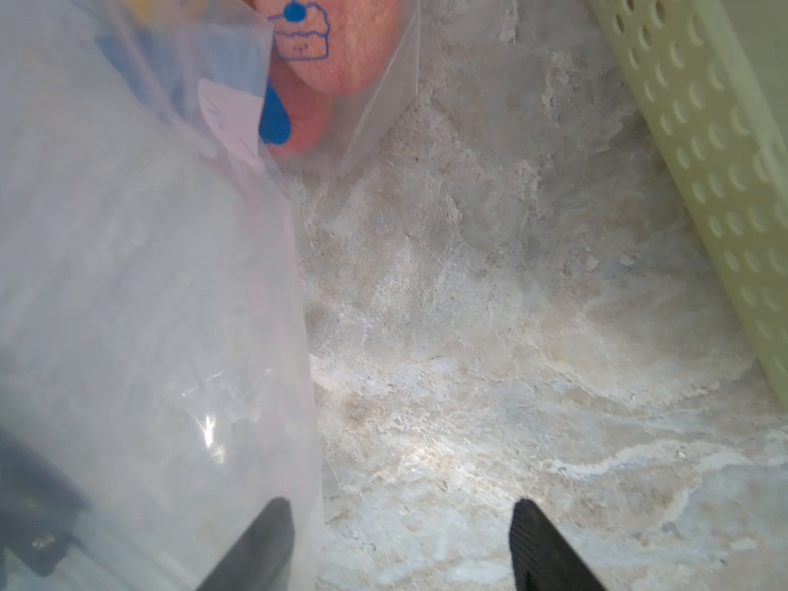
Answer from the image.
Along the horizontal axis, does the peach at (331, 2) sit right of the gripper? Nope.
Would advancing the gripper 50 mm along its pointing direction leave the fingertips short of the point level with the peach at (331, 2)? Yep.
